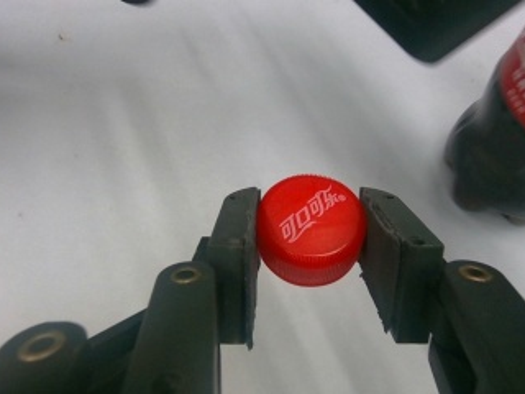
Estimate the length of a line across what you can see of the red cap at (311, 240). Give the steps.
Real size ≈ 2.8 cm
Edges: (311, 174), (311, 286)
Apparent size = 286 - 174 = 112 px
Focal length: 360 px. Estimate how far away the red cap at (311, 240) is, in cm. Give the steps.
Distance = focal length * real size / apparent size = 360 * 2.8 / 112 = 9.0 cm
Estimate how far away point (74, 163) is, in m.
0.201
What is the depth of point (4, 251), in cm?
18.0
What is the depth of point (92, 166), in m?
0.200
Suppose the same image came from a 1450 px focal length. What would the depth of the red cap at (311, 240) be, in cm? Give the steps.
Distance = focal length * real size / apparent size = 1450 * 2.8 / 112 = 36.2 cm
